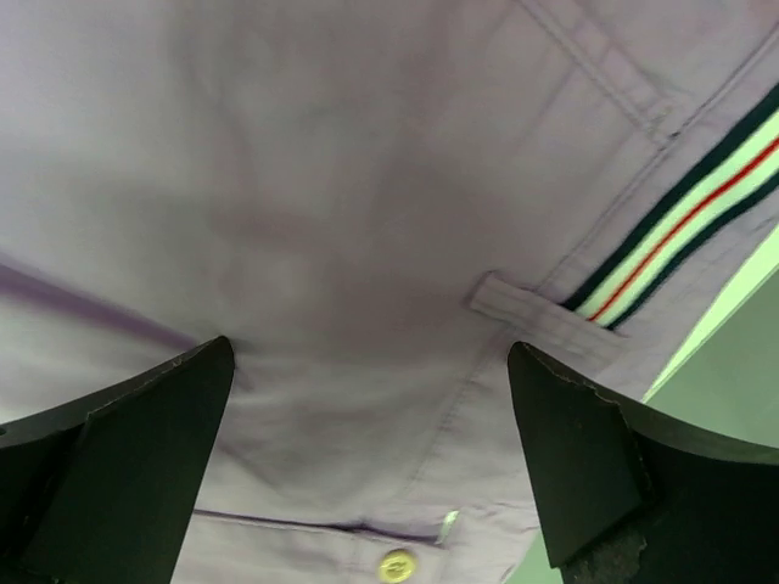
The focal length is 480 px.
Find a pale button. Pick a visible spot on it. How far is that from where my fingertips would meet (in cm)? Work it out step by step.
Where the fingertips would meet: pixel (369, 352), depth ≈ 14.9 cm
Pale button: pixel (398, 565), depth ≈ 21.6 cm
Ahead = object depth − fingertip depth = 21.6 − 14.9 = 6.7 cm
Right of the fingertips ≈ 1.0 cm
Down from the fingertips ≈ 10.5 cm
Total distance = √(ahead² + right² + down²) = √(6.7² + 1.0² + 10.5²) = 12.5 cm
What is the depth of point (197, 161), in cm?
11.5
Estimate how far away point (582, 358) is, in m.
0.151
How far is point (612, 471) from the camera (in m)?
0.082
